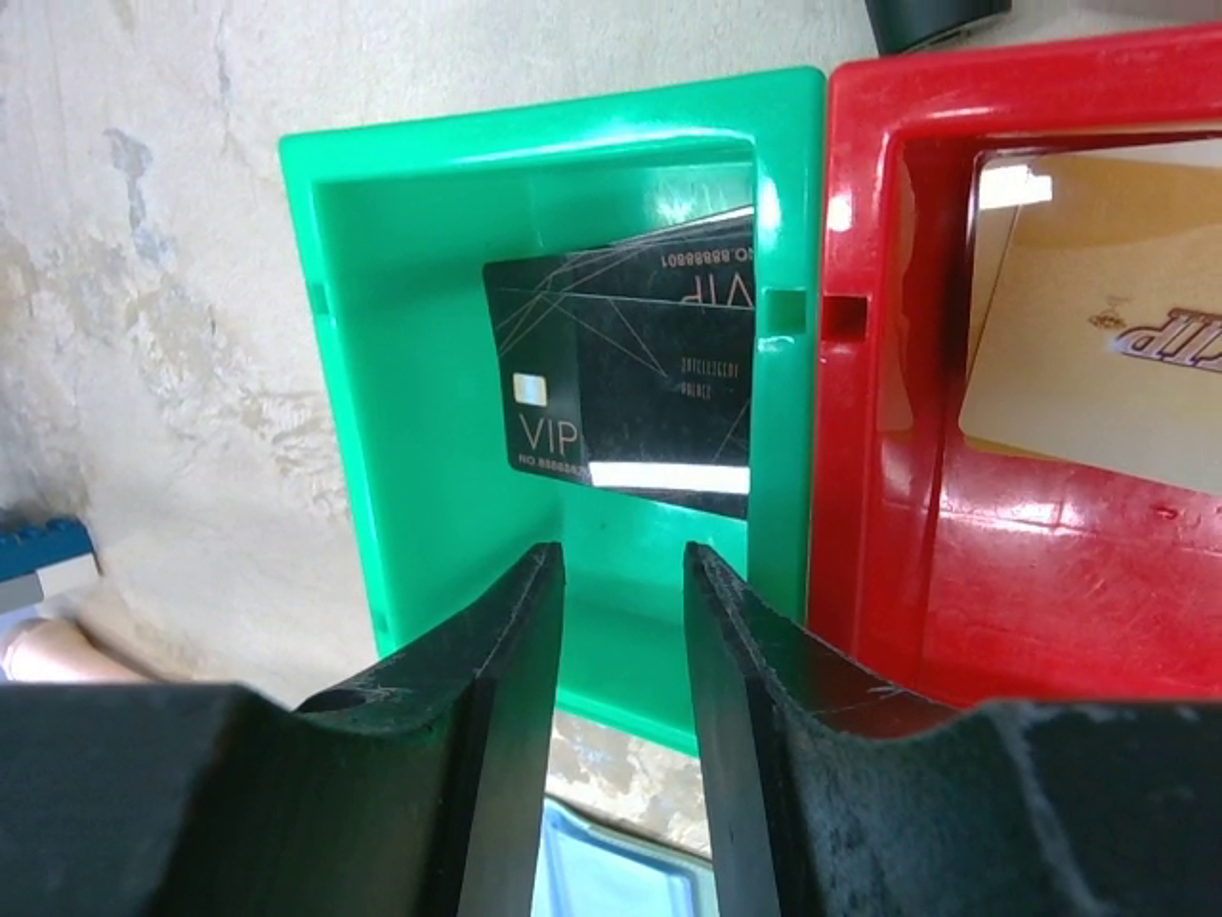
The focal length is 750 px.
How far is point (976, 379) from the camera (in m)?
0.149
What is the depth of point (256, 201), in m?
0.291
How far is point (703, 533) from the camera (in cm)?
23.4
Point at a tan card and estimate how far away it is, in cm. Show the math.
Pixel: (1096, 371)
Opposite edges: (1091, 155), (1091, 463)
Size in the image = 463 − 155 = 308 px
Actual size ≈ 5.5 cm
Distance from the camera = focal length × actual size ÷ size in the image = 750 × 5.5 ÷ 308 = 13.4 cm
